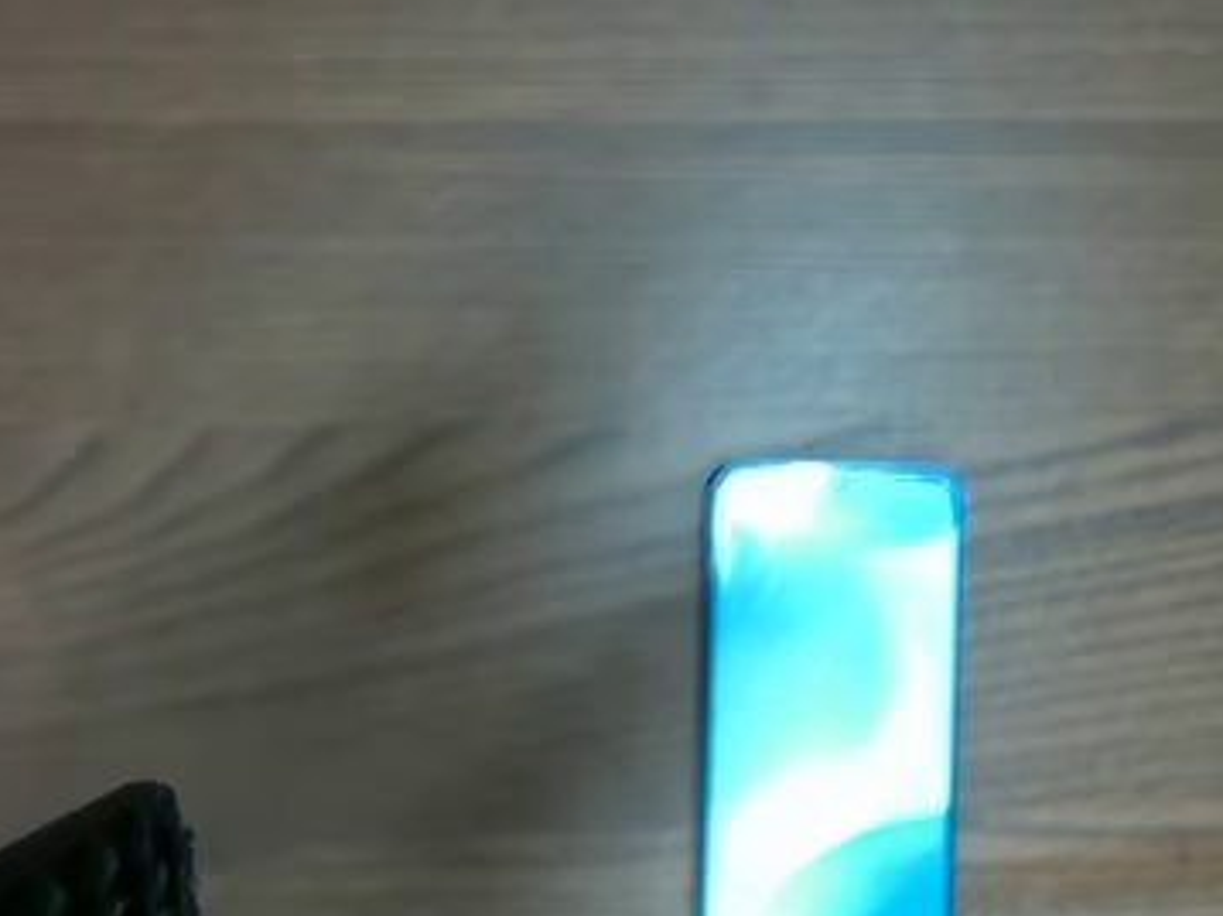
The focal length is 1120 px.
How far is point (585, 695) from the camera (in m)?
0.327
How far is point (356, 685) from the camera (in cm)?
32.0
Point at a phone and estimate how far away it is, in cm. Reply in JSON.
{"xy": [835, 534], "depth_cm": 32.6}
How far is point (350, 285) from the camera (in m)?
0.321
